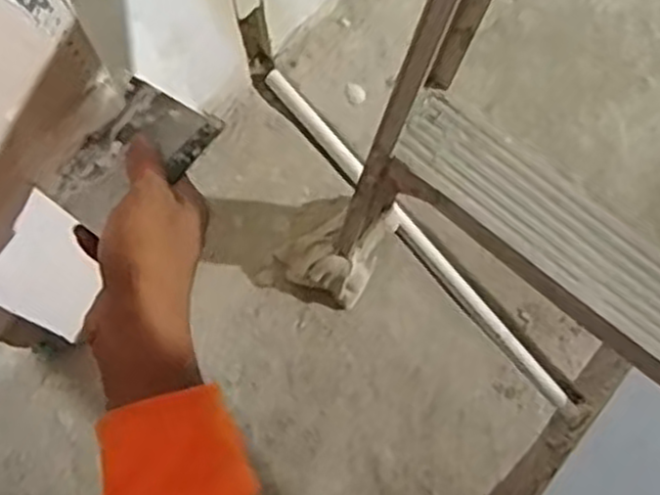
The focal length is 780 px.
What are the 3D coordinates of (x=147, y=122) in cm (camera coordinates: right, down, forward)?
(-11.6, -7.9, 49.1)

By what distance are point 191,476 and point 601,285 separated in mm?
361

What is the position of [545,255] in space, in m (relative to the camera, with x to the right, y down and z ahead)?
(0.167, 0.006, 0.608)

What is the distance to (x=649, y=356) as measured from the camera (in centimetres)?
59.6

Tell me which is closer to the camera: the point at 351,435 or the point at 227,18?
the point at 227,18

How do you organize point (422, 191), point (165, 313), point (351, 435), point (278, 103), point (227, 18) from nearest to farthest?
point (165, 313) → point (422, 191) → point (227, 18) → point (351, 435) → point (278, 103)

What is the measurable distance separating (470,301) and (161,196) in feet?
1.658

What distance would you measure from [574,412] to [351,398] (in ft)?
0.766

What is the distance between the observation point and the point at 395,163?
637 millimetres

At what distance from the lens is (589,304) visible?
0.602 metres

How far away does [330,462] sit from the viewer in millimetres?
812

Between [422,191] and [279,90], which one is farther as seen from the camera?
[279,90]

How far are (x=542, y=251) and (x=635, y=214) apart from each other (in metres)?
0.327

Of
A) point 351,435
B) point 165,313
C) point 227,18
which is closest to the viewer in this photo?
point 165,313

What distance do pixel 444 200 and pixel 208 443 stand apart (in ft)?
0.996

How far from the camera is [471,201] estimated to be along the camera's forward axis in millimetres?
620

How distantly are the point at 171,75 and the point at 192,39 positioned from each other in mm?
41

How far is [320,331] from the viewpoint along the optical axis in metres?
0.844

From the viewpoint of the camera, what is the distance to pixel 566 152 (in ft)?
2.963

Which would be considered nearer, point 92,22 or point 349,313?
point 92,22

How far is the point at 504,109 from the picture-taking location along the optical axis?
0.911m

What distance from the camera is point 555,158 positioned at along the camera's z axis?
90.5 cm

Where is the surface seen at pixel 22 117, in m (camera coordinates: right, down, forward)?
(-0.190, -0.080, 0.477)
